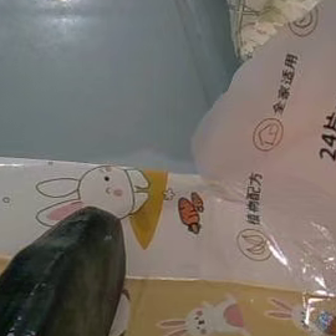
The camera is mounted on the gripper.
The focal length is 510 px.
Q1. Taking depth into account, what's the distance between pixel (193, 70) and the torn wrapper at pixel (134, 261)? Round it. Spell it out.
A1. Seven centimetres.

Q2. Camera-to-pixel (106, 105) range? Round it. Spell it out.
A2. Fourteen centimetres.

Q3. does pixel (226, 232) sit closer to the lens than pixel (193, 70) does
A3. Yes.

